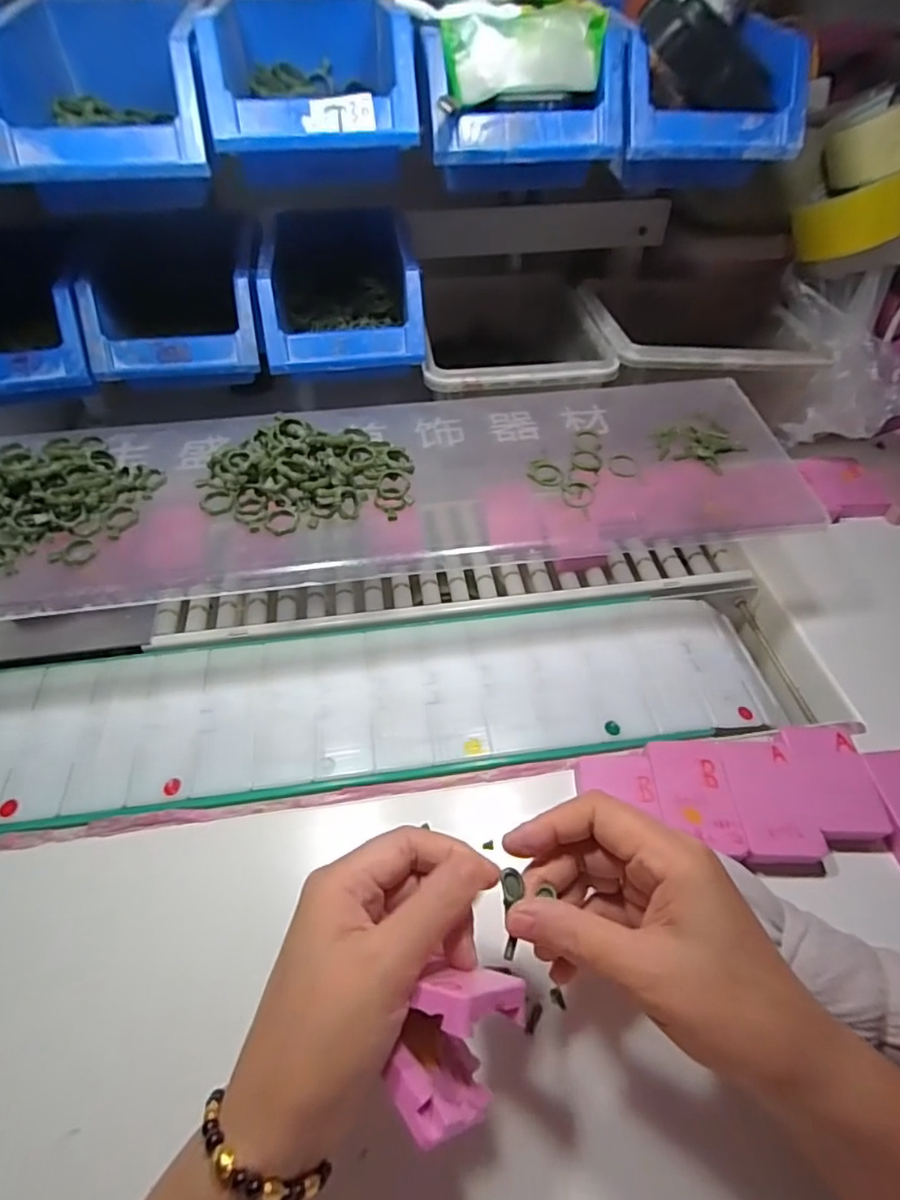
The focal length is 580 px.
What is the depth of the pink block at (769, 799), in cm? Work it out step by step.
Edge pixels: (760, 741), (789, 870)
Real size ≈ 8.2 cm
Size in the image = sqrt((789 - 760)^2 + (870 - 741)^2) = 132 px
Distance from the camera = focal length * real size / size in the image = 580 * 8.2 / 132 = 36.0 cm
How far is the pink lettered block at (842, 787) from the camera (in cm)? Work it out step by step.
Edge pixels: (810, 727), (864, 846)
Real size ≈ 8.3 cm
Size in the image = sqrt((864 - 810)^2 + (846 - 727)^2) = 131 px
Distance from the camera = focal length * real size / size in the image = 580 * 8.3 / 131 = 36.7 cm
